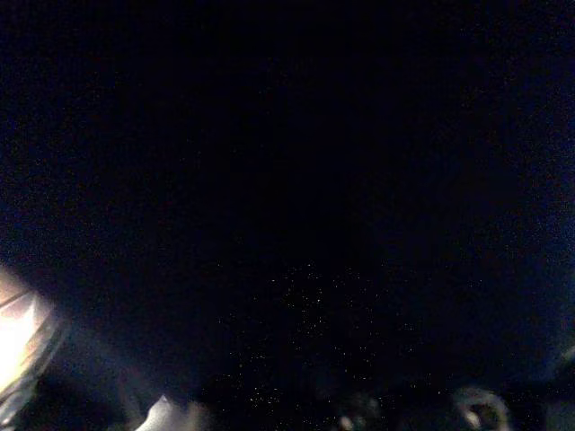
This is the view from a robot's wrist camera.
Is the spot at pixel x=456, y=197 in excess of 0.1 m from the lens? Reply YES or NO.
NO
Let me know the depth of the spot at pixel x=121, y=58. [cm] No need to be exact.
about 6 cm
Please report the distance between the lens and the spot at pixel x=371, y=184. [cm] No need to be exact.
about 7 cm
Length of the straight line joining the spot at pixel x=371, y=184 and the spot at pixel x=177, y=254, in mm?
about 42 mm
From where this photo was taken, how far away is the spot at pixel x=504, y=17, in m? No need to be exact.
about 0.06 m
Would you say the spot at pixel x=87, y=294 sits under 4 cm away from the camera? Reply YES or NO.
NO
